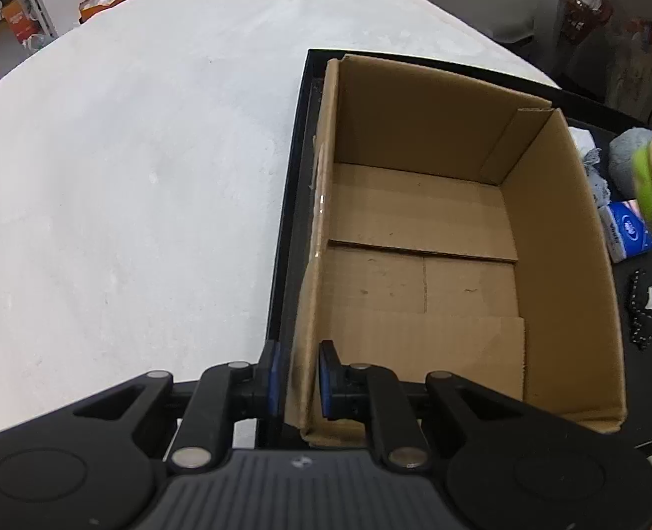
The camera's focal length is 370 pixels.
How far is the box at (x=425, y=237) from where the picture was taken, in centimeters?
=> about 24 cm
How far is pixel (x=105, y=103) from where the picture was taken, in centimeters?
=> about 31 cm
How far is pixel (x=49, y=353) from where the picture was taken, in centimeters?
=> about 21 cm
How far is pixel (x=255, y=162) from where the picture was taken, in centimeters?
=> about 28 cm
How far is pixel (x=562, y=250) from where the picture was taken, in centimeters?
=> about 19 cm
